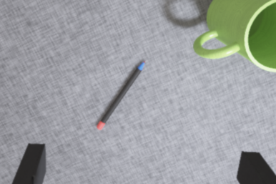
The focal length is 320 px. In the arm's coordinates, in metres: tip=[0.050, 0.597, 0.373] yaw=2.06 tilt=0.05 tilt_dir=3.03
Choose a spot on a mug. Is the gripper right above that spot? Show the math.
Mug: pixel (269, 32)
Going straight down, the gripper lands at: (114, 31)
Offset right in the image ≈ 0.188 m
Offset up in the image ≈ 0.010 m
Image right, in the arm's axes = (cos(yaw), sin(yaw)) = (cos(2.06), sin(2.06)) = (-0.470, 0.883)
Image up, in the arm's axes = (-sin(yaw), cos(yaw)) = (-0.883, -0.470)
Move = offset right * image right + offset up * image up = 0.188 * (-0.470, 0.883) + 0.010 * (-0.883, -0.470) = (-0.097, 0.161) m
Target = tip + move = (0.050, 0.597) + (-0.097, 0.161) = (-0.047, 0.758) m
Distance to move = sqrt((-0.097)^2 + 0.161^2) = 0.188 m
Lined up (within 0.02 m)? 0.188 >= 0.02, so no
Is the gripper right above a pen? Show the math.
Pen: pixel (120, 96)
Going straight down, the gripper lands at: (114, 31)
Offset right in the image ≈ 0.012 m
Offset up in the image ≈ -0.089 m
Image right, in the arm's axes = (cos(yaw), sin(yaw)) = (cos(2.06), sin(2.06)) = (-0.470, 0.883)
Image up, in the arm's axes = (-sin(yaw), cos(yaw)) = (-0.883, -0.470)
Move = offset right * image right + offset up * image up = 0.012 * (-0.470, 0.883) + (-0.089) * (-0.883, -0.470) = (0.073, 0.052) m
Target = tip + move = (0.050, 0.597) + (0.073, 0.052) = (0.123, 0.649) m
Distance to move = sqrt(0.073^2 + 0.052^2) = 0.090 m
Lined up (within 0.02 m)? 0.090 >= 0.02, so no
